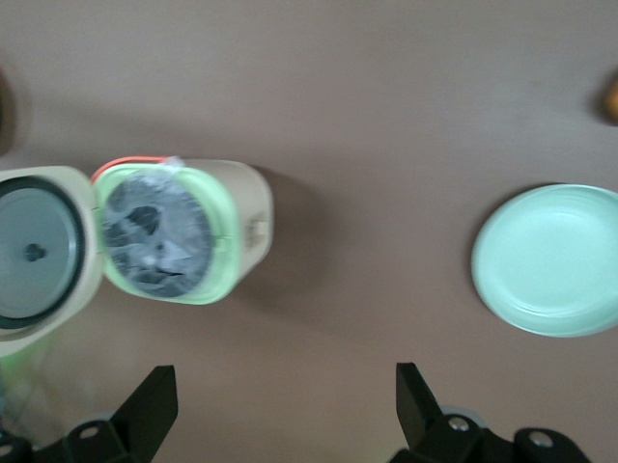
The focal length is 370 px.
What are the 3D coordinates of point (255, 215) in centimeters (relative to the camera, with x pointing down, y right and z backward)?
(-2.1, -7.2, -46.4)

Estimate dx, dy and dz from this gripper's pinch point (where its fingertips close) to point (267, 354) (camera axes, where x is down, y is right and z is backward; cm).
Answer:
(15.3, -6.6, -46.9)

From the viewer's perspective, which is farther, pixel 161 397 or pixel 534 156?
pixel 534 156

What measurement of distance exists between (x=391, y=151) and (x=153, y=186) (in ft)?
0.985

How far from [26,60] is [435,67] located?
638 mm

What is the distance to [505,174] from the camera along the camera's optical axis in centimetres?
47.2

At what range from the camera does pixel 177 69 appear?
0.543 metres

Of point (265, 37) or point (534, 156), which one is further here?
point (265, 37)

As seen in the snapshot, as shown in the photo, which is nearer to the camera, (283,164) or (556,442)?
(556,442)

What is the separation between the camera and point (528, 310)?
0.496m

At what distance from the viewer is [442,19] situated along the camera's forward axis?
448 mm

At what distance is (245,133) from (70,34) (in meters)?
0.324

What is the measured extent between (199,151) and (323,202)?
0.678 feet

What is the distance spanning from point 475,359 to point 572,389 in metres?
0.133

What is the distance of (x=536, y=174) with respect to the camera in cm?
46.3

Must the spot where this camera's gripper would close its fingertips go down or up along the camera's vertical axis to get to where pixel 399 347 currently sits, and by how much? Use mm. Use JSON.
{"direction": "down", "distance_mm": 123}

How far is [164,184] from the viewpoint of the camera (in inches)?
15.15

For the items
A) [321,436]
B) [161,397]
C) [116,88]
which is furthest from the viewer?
[321,436]

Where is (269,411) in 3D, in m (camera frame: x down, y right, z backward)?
(0.316, -0.076, -0.651)

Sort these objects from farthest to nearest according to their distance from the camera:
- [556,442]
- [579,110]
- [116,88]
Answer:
[116,88] > [579,110] > [556,442]

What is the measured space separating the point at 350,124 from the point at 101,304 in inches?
21.88

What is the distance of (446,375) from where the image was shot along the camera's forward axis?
55.6 cm

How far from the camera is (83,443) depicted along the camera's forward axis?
0.089 metres

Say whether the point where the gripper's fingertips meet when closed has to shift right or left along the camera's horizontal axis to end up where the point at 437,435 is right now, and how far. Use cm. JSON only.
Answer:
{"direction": "right", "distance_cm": 4.0}

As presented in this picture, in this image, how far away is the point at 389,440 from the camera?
0.606 metres

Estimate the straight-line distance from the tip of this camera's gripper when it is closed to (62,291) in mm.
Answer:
352

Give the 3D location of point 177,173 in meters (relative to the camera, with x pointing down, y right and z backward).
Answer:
(-0.062, -0.142, -0.388)
